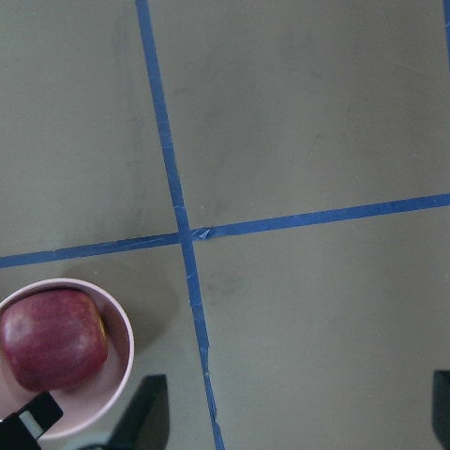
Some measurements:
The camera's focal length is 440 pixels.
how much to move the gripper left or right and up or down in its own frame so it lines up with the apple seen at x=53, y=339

18.0 cm to the left and 5.0 cm down.

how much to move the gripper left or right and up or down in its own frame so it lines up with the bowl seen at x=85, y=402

16.1 cm to the left and 10.7 cm down.

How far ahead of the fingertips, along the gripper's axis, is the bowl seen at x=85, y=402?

18.5 cm.

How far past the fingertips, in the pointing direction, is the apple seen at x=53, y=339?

17.6 cm.

